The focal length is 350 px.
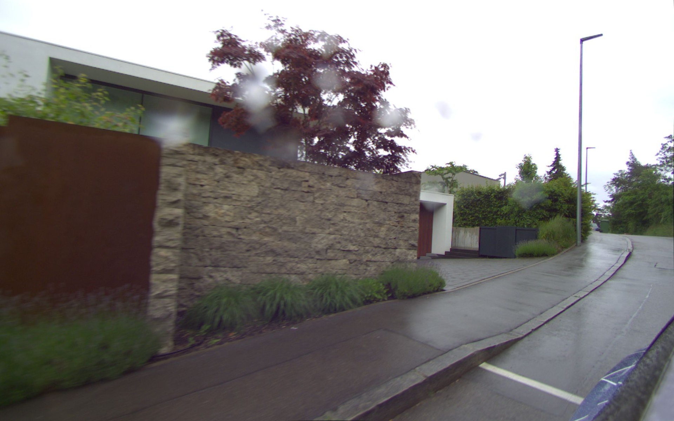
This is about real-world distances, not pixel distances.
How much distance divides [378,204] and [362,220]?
42 cm

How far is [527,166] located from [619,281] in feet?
28.2

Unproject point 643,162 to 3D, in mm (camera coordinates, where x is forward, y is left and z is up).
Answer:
(57944, -51670, 6985)

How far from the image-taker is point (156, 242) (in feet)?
10.6

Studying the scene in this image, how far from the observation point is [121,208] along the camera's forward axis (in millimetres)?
3222

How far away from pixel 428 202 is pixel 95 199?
15078mm

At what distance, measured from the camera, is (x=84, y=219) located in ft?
10.2

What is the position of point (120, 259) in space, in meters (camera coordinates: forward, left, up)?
(3.17, 1.93, -0.46)

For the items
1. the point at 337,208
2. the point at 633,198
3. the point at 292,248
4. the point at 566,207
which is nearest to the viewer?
the point at 292,248

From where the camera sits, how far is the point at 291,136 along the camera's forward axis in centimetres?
672

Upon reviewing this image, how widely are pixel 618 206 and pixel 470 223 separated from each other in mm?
71469

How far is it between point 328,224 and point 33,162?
362cm

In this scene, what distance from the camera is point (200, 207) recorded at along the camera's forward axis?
15.5ft

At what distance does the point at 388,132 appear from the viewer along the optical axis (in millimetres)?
6199

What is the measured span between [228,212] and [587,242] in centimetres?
1527

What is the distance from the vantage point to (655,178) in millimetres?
53664

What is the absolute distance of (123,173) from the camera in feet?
10.5

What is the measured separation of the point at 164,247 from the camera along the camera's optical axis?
3.27m

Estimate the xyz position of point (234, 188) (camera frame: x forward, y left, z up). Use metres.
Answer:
(4.93, 1.39, 0.25)

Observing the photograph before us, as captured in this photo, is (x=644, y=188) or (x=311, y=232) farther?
(x=644, y=188)

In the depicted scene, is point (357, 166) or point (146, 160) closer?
point (146, 160)

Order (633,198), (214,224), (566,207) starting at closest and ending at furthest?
(214,224) < (566,207) < (633,198)

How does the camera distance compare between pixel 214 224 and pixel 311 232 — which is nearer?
pixel 214 224
